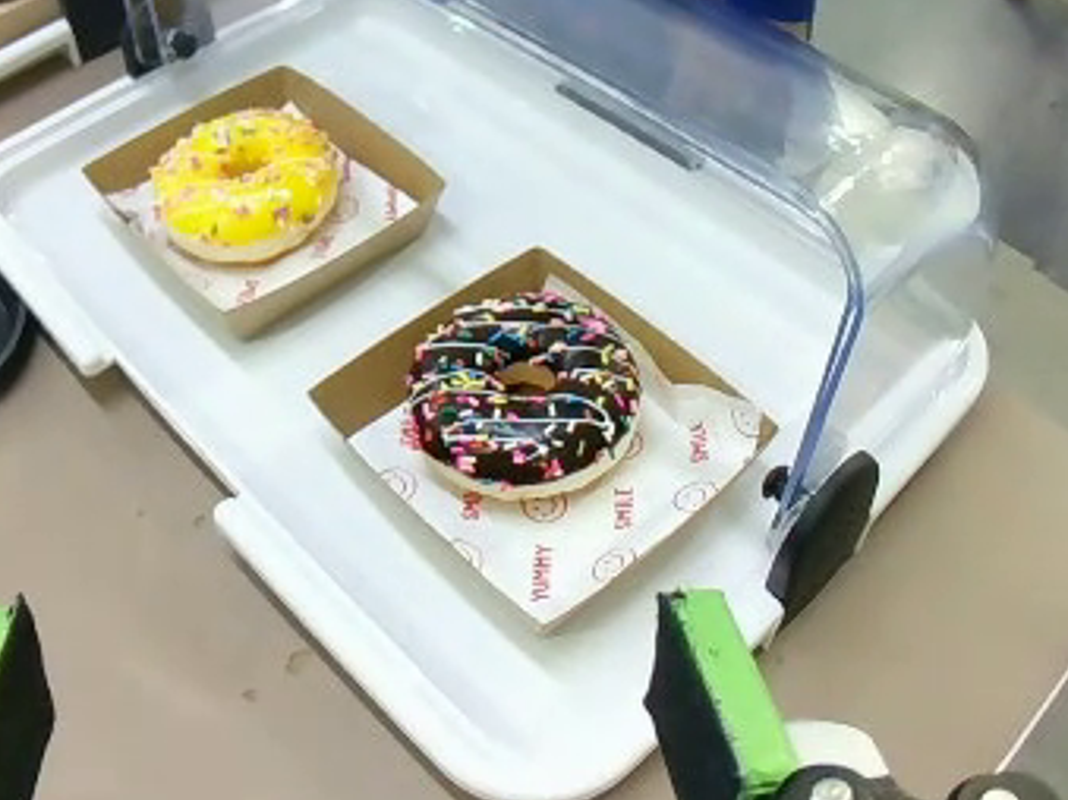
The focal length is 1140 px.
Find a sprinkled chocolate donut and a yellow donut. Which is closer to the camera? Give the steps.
Sprinkled chocolate donut: at (521, 388), depth ~ 44.1 cm
Yellow donut: at (247, 184), depth ~ 54.1 cm
Compare the depths: 44.1 < 54.1
Closer: sprinkled chocolate donut
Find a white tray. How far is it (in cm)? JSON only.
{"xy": [527, 719], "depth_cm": 38.2}
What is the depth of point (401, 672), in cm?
37.9
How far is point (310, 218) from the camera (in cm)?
53.7
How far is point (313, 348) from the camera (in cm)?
51.2
